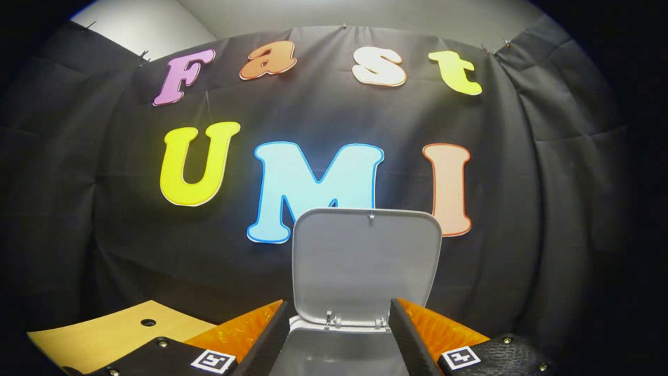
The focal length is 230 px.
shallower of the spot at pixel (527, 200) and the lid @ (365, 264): the lid @ (365, 264)
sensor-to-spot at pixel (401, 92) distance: 0.648 meters
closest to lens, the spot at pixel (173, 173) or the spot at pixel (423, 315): the spot at pixel (423, 315)
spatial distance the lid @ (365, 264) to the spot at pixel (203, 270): 0.546 meters
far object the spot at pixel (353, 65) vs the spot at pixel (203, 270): the spot at pixel (353, 65)
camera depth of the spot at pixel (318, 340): 0.254 meters
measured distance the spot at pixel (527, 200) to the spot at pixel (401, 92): 0.578 meters
